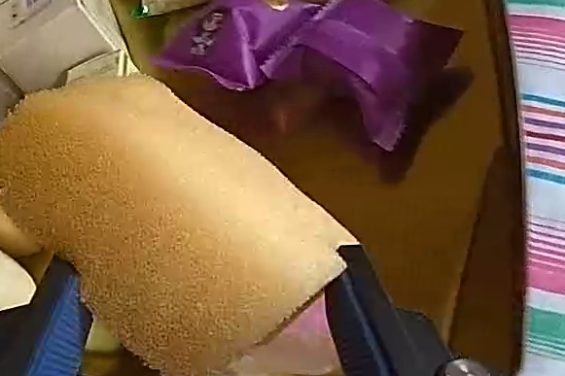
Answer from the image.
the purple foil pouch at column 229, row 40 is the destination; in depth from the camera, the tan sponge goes farther
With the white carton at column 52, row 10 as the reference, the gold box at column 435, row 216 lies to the right in the picture.
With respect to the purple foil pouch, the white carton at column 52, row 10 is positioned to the left in the frame.
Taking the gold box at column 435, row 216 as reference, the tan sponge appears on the left side in the photo.
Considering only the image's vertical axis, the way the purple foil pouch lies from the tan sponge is up.
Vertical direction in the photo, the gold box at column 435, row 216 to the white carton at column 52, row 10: up.
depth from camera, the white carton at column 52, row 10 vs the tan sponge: farther
